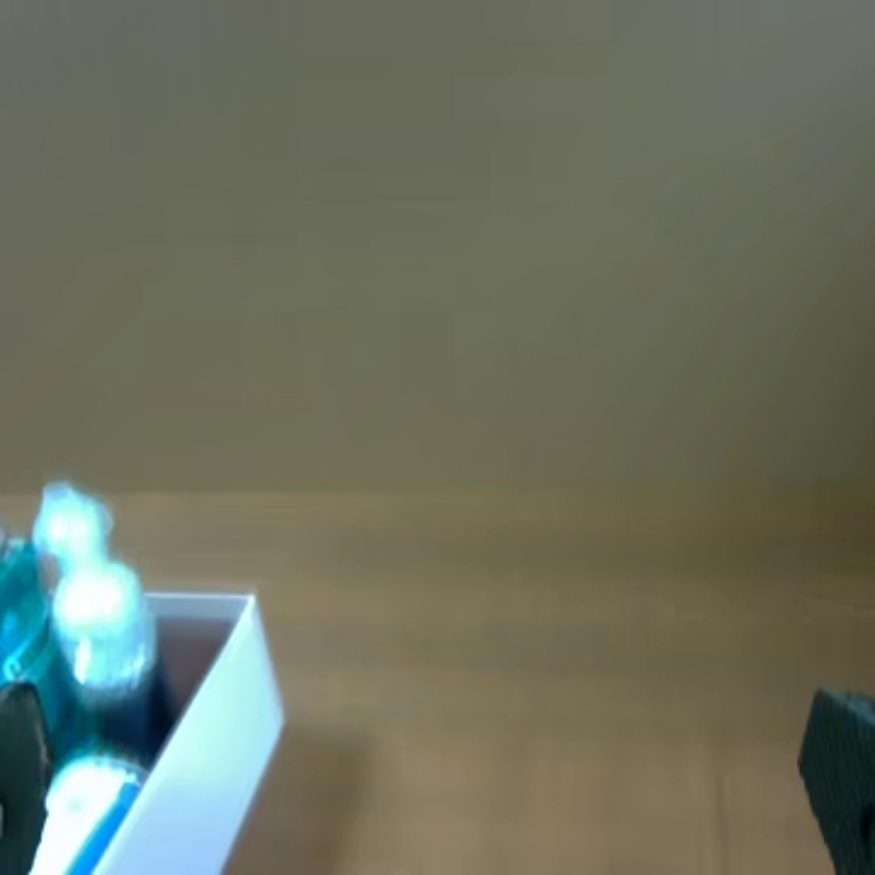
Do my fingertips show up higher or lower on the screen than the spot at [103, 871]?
higher
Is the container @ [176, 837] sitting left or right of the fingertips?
left
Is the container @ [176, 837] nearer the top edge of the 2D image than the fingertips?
no
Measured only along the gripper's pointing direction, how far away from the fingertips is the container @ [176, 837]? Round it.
0.16 m
